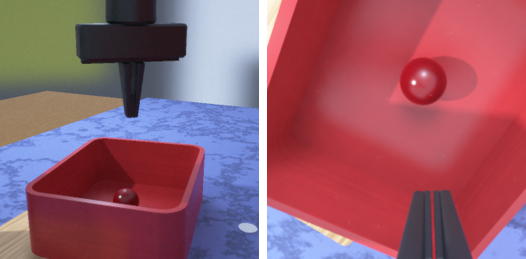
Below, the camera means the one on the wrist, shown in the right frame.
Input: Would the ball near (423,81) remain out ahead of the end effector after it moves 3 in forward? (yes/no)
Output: yes
